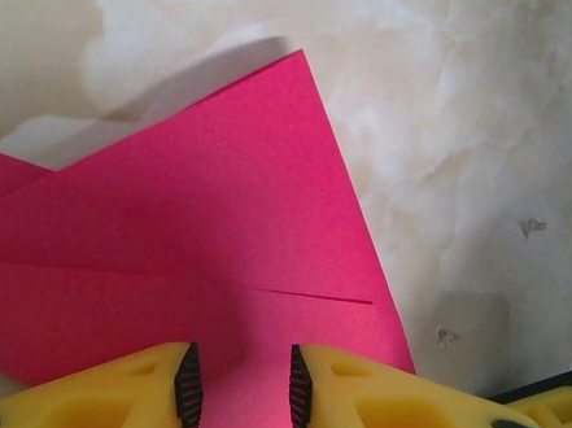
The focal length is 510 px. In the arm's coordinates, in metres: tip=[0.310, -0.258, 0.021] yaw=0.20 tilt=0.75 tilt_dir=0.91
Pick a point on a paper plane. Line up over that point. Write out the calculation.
Paper plane: pixel (171, 241)
Where the gripper would land: (224, 357)
Offset right in the picture ≈ -0.012 m
Offset up in the picture ≈ 0.024 m
Picture right, in the arm's axes = (cos(yaw), sin(yaw)) = (cos(0.20), sin(0.20)) = (0.980, 0.199)
Picture up, in the arm's axes = (-sin(yaw), cos(yaw)) = (-0.199, 0.980)
Move = offset right * picture right + offset up * picture up = -0.012 * (0.980, 0.199) + 0.024 * (-0.199, 0.980) = (-0.017, 0.021) m
New position = tip + move = (0.310, -0.258) + (-0.017, 0.021) = (0.293, -0.237) m
Distance to move = sqrt((-0.017)^2 + 0.021^2) = 0.027 m
Already lined up (within 0.02 m)? 0.027 >= 0.02, so no
